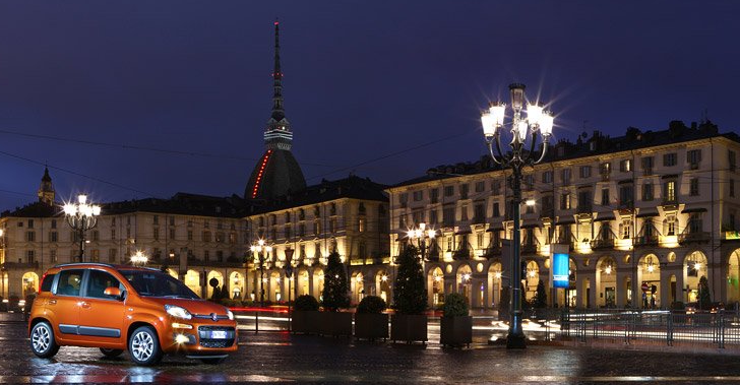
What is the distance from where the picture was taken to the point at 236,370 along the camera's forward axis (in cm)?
1634

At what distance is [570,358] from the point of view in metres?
22.2

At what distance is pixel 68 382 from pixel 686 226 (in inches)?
2592

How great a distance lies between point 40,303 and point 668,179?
64.0 meters

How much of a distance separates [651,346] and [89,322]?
57.7ft

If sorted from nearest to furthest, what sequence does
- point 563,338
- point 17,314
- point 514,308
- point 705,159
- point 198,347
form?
point 198,347
point 514,308
point 563,338
point 17,314
point 705,159

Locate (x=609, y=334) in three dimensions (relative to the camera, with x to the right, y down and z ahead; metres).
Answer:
(8.00, 4.75, 30.31)

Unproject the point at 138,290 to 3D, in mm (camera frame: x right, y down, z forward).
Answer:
(-4272, 1803, 16734)

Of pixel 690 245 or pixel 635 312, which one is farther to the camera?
pixel 690 245

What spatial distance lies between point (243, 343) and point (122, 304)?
33.1ft

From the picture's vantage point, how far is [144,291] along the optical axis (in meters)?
16.8

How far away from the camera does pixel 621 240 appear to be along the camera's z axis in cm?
7613

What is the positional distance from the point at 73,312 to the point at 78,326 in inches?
11.5

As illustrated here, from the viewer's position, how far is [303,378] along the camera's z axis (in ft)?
50.2

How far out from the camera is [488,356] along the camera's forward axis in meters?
22.7

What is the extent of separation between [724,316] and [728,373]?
9528 mm

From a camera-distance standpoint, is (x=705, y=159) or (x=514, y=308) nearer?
(x=514, y=308)

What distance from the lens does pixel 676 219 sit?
7297 cm

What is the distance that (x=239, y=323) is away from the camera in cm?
4727

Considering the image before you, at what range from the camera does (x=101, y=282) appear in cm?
1703

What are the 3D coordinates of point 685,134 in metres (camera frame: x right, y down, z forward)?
(25.67, -4.71, 73.96)

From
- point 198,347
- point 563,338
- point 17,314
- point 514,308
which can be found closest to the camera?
point 198,347

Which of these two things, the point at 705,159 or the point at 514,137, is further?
the point at 705,159
